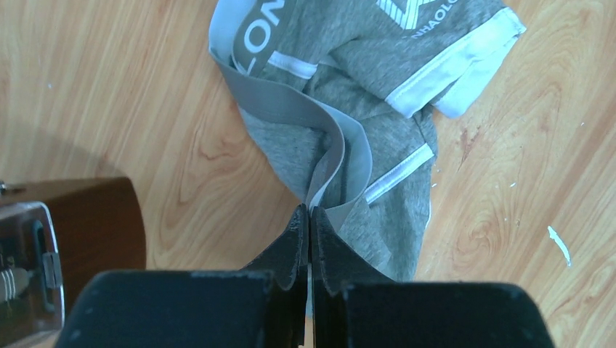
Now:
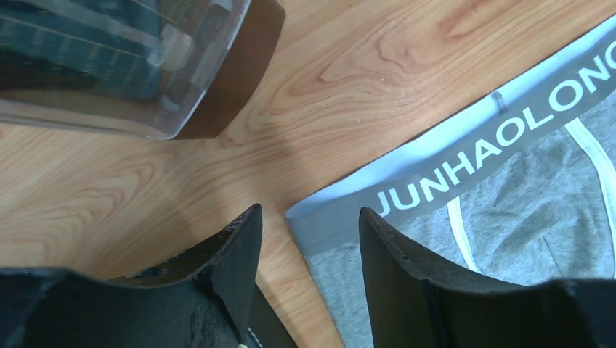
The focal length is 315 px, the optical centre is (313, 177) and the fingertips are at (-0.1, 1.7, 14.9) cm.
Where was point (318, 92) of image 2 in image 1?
[186, 213]
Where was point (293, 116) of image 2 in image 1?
[181, 241]
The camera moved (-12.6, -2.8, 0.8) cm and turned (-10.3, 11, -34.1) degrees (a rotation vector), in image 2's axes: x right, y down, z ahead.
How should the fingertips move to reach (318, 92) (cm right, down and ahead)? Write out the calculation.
Match in image 1: (186, 213)
Lens distortion: small
With the camera's turn undone = (186, 213) rotated by (10.3, -11, 34.1) degrees = (128, 54)
Parallax in x = 128 - 318 = -190 px
Pixels from centre = 128 - 313 = -185 px
Depth = (focal length * move right - pixels from centre * move ahead) / parallax = (315 * (-12.6) - (-185) * 0.8) / (-190) = (-3969 - (-148)) / (-190) = -3821 / (-190) = 20.1 cm
Right of the camera = (x - centre x) * depth / focal length = (318 - 313) * 20.1 / 315 = 0.3 cm
Down from the camera = (y - centre y) * depth / focal length = (92 - 177) * 20.1 / 315 = -5.4 cm
Offset = (right, down, depth) - fingertips = (0.3, -5.4, 20.1) - (-0.1, 1.7, 14.9) = (0.4, -7.1, 5.2) cm
Between the fingers? no
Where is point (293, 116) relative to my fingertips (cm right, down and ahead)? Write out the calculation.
Match in image 1: (181, 241)
Lens distortion: small
With the camera's turn undone = (181, 241) rotated by (10.3, -11, 34.1) degrees = (107, 77)
Parallax in x = 107 - 293 = -186 px
Pixels from centre = 107 - 313 = -206 px
Depth = (focal length * move right - pixels from centre * move ahead) / parallax = (315 * (-12.6) - (-206) * 0.8) / (-186) = (-3969 - (-164.8)) / (-186) = -3804.2 / (-186) = 20.5 cm
Right of the camera = (x - centre x) * depth / focal length = (293 - 313) * 20.5 / 315 = -1.3 cm
Down from the camera = (y - centre y) * depth / focal length = (116 - 177) * 20.5 / 315 = -4.0 cm
Offset = (right, down, depth) - fingertips = (-1.3, -4.0, 20.5) - (-0.1, 1.7, 14.9) = (-1.2, -5.7, 5.6) cm
Between the fingers? no
